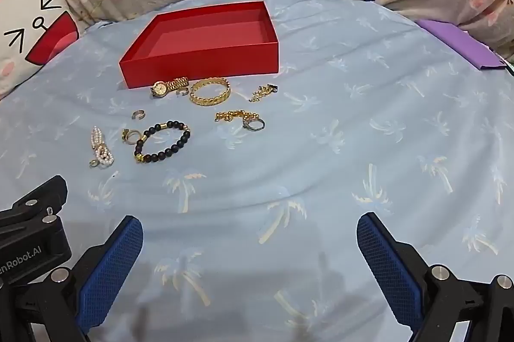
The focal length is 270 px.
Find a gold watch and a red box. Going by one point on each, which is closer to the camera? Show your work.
Gold watch: pixel (162, 87), depth ~ 36.2 cm
Red box: pixel (228, 39), depth ~ 48.9 cm
Compare the depths: 36.2 < 48.9
Closer to the camera: gold watch
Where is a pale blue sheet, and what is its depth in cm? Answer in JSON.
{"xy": [250, 304], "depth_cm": 16.4}
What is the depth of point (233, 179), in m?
0.249
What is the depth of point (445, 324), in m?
0.042
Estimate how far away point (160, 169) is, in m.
0.262
